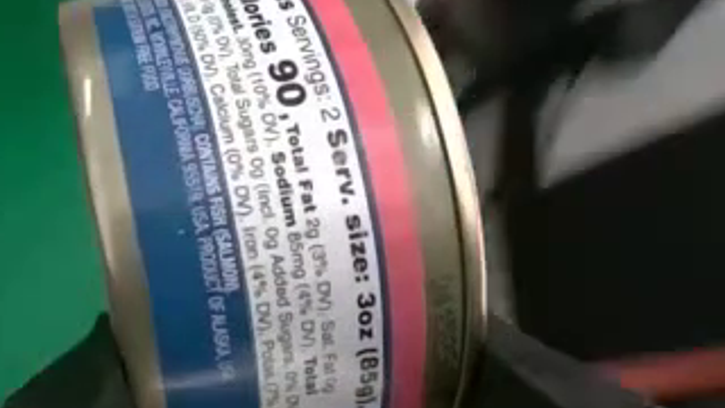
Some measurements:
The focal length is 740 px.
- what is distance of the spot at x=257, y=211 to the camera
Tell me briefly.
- Maybe 8.1 cm.
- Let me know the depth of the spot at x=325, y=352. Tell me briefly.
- Roughly 8.5 cm.
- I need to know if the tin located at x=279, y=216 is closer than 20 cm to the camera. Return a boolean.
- True
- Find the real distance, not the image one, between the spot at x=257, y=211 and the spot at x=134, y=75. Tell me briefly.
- Roughly 2.1 cm in a straight line.
